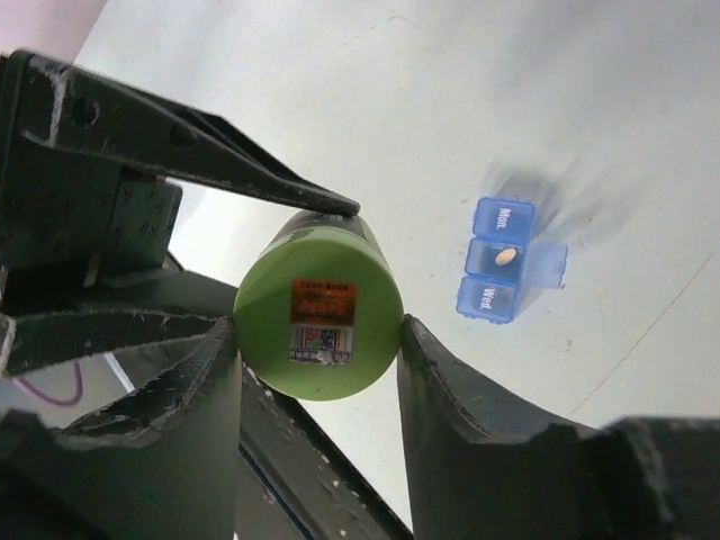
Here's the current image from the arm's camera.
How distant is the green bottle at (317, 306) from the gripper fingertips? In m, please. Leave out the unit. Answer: 0.020
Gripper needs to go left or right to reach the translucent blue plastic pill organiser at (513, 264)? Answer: right
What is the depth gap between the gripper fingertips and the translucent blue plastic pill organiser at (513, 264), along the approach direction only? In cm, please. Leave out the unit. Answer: 13.4
